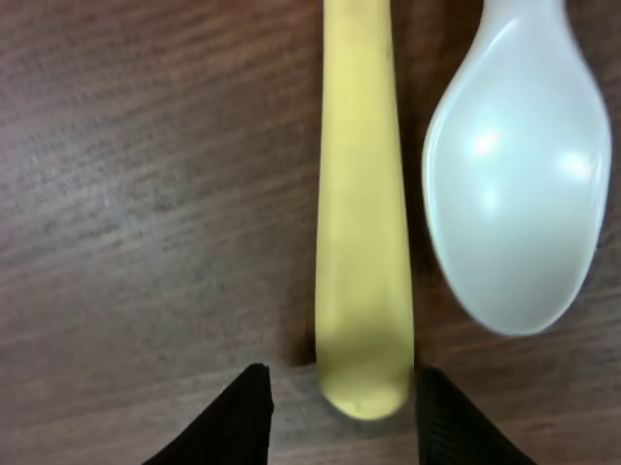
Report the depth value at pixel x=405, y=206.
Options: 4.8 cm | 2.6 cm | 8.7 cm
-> 8.7 cm
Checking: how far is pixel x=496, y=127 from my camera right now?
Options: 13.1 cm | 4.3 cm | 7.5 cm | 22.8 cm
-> 7.5 cm
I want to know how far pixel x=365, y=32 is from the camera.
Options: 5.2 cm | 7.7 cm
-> 7.7 cm
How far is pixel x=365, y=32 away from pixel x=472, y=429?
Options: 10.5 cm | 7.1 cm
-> 7.1 cm
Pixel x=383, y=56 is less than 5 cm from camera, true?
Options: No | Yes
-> No
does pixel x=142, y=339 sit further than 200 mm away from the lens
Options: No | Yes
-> No
